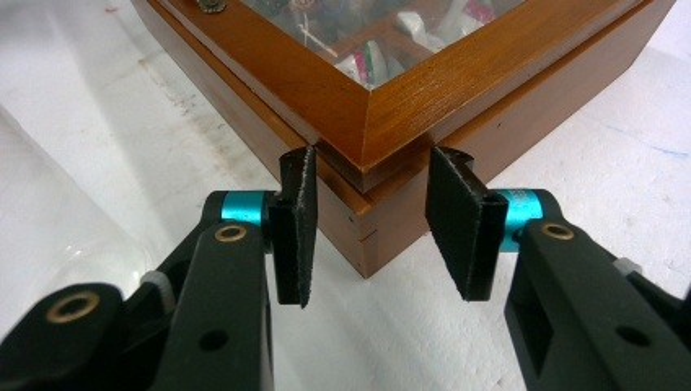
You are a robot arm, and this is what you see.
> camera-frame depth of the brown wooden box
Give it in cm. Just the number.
10.4
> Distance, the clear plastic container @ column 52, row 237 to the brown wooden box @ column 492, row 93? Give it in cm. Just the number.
19.7
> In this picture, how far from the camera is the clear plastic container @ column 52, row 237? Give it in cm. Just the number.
16.5
